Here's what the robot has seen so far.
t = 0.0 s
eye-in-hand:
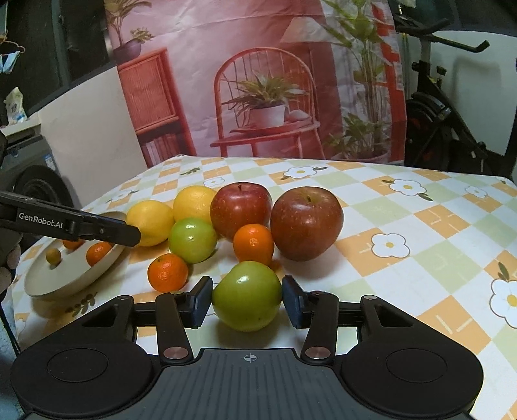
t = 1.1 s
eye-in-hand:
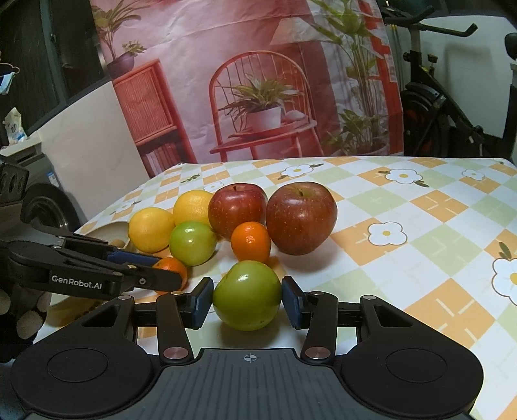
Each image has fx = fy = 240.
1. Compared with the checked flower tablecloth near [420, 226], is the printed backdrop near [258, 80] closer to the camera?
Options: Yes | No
No
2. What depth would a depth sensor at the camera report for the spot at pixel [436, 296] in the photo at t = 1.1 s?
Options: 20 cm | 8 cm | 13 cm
13 cm
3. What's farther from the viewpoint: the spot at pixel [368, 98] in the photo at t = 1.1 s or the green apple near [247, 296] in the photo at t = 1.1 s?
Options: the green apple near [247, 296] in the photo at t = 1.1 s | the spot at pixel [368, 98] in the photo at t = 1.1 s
the spot at pixel [368, 98] in the photo at t = 1.1 s
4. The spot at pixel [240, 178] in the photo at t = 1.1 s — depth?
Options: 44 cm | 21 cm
44 cm
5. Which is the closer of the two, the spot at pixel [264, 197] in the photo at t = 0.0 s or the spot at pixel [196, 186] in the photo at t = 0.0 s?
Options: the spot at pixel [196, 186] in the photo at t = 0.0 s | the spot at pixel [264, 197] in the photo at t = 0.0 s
the spot at pixel [264, 197] in the photo at t = 0.0 s
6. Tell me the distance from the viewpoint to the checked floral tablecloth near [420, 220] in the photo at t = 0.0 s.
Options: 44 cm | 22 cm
22 cm
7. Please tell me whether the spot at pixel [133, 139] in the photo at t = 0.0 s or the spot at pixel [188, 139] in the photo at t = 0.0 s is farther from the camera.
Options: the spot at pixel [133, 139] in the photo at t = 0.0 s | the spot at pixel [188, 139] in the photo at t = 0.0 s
the spot at pixel [133, 139] in the photo at t = 0.0 s
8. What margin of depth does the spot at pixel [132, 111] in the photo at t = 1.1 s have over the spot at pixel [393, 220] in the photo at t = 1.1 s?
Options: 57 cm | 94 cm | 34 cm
57 cm
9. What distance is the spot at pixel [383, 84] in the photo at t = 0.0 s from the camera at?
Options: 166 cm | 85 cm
85 cm
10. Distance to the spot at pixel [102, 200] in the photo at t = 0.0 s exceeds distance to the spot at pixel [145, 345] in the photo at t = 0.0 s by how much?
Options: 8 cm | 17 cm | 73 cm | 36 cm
36 cm
